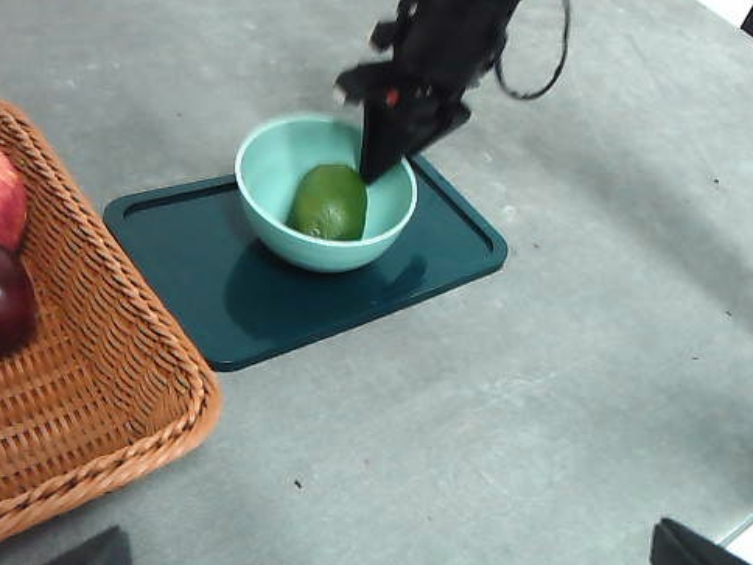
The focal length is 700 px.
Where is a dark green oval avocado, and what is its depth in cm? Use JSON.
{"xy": [332, 203], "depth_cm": 46.9}
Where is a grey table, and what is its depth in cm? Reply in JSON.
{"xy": [507, 436], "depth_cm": 44.6}
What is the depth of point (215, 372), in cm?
42.6
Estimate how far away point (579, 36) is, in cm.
84.6
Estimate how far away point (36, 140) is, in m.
0.425
